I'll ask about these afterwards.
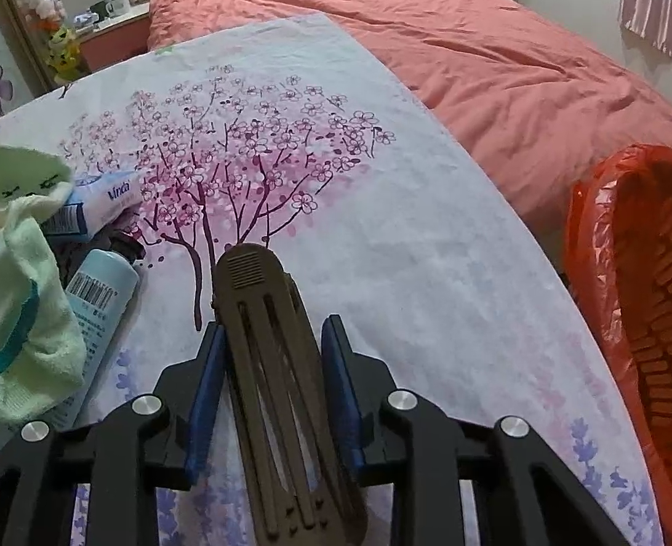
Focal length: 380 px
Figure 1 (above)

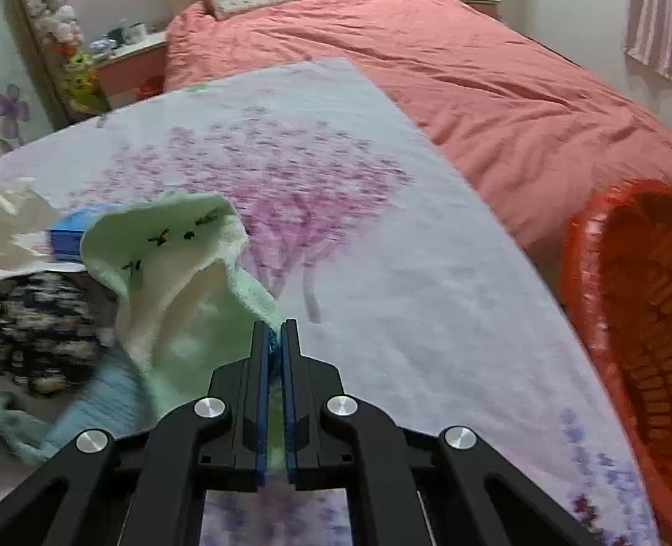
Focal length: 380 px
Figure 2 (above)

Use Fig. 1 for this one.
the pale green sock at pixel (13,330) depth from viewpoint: 9.1 centimeters.
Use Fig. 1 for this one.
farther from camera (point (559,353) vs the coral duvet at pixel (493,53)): The coral duvet at pixel (493,53).
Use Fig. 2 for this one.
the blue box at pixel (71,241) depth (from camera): 14.7 centimeters.
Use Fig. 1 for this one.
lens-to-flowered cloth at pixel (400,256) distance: 14.9 centimeters.
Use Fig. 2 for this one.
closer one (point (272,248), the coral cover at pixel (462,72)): Point (272,248).
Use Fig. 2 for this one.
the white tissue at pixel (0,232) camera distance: 13.5 centimeters.
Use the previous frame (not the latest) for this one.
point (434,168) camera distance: 17.7 centimeters.
